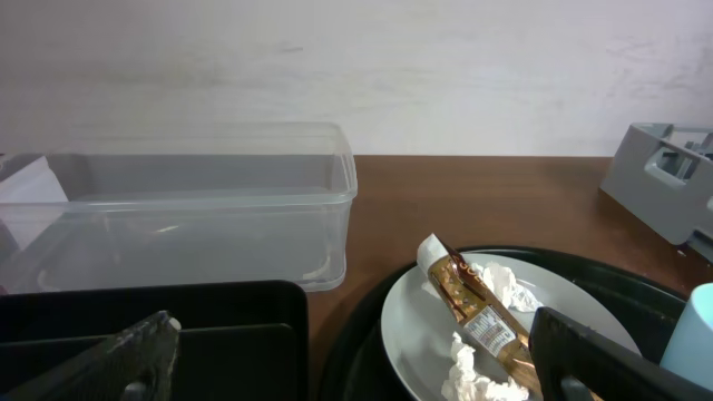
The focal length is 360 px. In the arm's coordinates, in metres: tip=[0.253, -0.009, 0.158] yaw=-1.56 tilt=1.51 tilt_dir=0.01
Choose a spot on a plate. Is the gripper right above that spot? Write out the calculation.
Plate: pixel (412, 335)
Spot straight below the gripper: below the picture
Gap right in the picture ≈ 0.053 m
Gap up in the picture ≈ 0.135 m
Picture right, in the arm's axes = (cos(yaw), sin(yaw)) = (cos(-1.56), sin(-1.56)) = (0.011, -1.000)
Picture up, in the arm's axes = (-sin(yaw), cos(yaw)) = (1.000, 0.011)
Move = gap right × picture right + gap up × picture up = 0.053 × (0.011, -1.000) + 0.135 × (1.000, 0.011) = (0.136, -0.052) m
Target = tip + move = (0.253, -0.009) + (0.136, -0.052) = (0.389, -0.061) m
Length of the move = √(0.136² + (-0.052)²) = 0.146 m
Lined up (within 0.02 m)? 0.146 ≥ 0.02, so no
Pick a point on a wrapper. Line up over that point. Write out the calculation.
Wrapper: pixel (479, 312)
Spot straight below the gripper: below the picture
Gap right in the picture ≈ 0.098 m
Gap up in the picture ≈ 0.128 m
Picture right, in the arm's axes = (cos(yaw), sin(yaw)) = (cos(-1.56), sin(-1.56)) = (0.011, -1.000)
Picture up, in the arm's axes = (-sin(yaw), cos(yaw)) = (1.000, 0.011)
Move = gap right × picture right + gap up × picture up = 0.098 × (0.011, -1.000) + 0.128 × (1.000, 0.011) = (0.129, -0.097) m
Target = tip + move = (0.253, -0.009) + (0.129, -0.097) = (0.382, -0.106) m
Length of the move = √(0.129² + (-0.097)²) = 0.161 m
Lined up before moving (within 0.02 m)? 0.161 ≥ 0.02, so no
